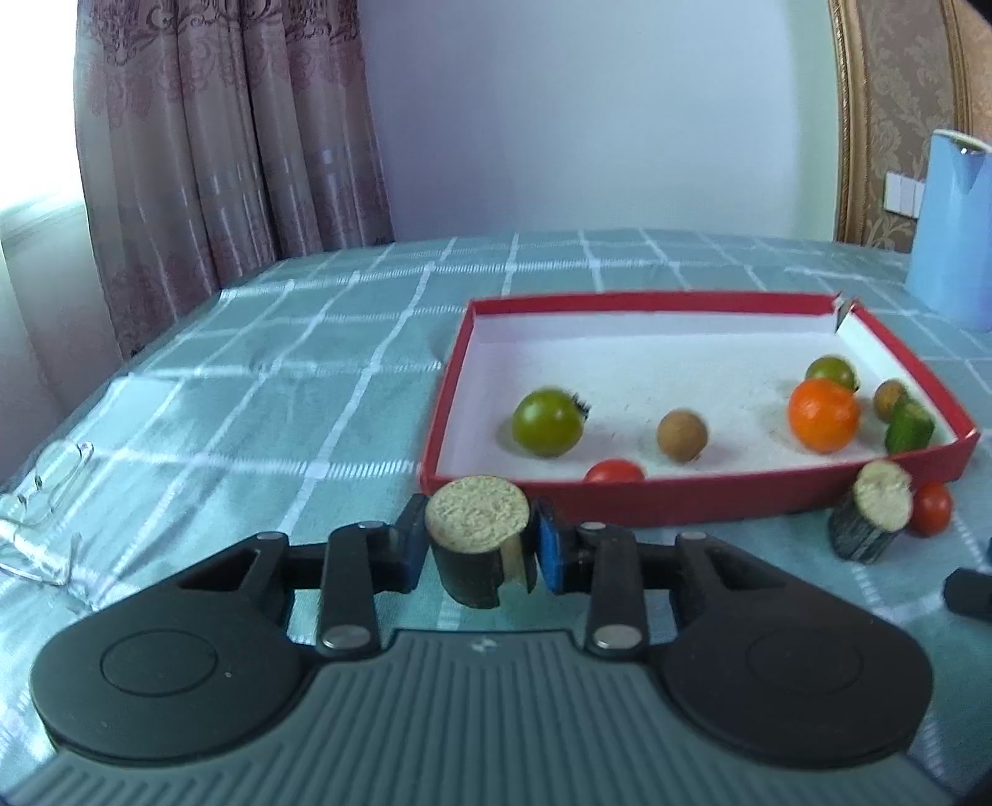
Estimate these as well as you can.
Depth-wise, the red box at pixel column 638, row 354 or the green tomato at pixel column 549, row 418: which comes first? The green tomato.
